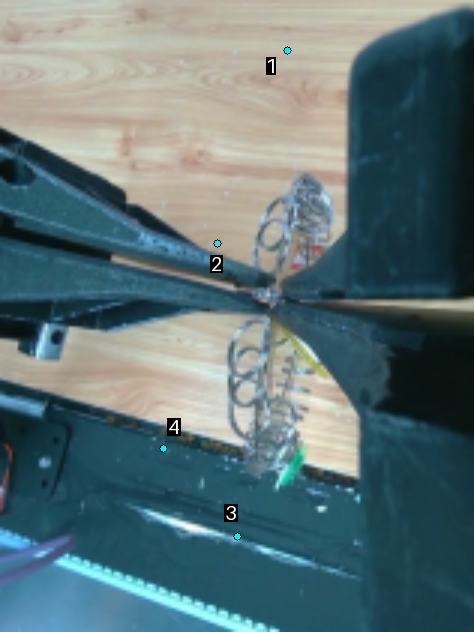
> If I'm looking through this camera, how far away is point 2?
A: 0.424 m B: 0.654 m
A: 0.424 m
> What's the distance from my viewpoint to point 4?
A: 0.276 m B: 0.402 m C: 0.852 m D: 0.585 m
B: 0.402 m
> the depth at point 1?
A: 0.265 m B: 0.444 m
B: 0.444 m
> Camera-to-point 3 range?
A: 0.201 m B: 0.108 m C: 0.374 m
C: 0.374 m
